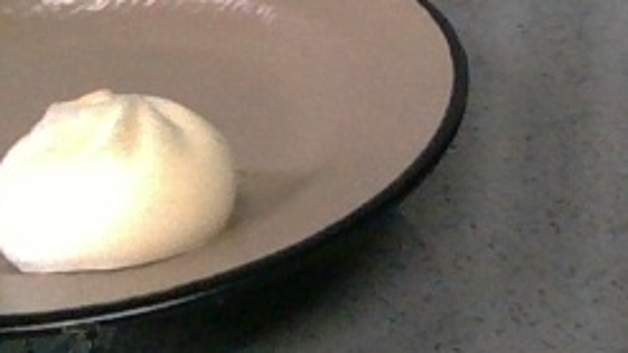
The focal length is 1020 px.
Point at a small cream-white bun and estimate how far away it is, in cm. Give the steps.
Location: (118, 181)
Edge pixels: (106, 91), (117, 266)
Size in pixels = sqrt((117 - 106)**2 + (266 - 91)**2) = 175 px
Physical size ~ 4.2 cm
Depth = focal length * physical size / size in pixels = 1020 * 4.2 / 175 = 24.5 cm
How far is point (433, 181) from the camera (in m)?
0.34
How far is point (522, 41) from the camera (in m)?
0.43
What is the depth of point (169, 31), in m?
0.37
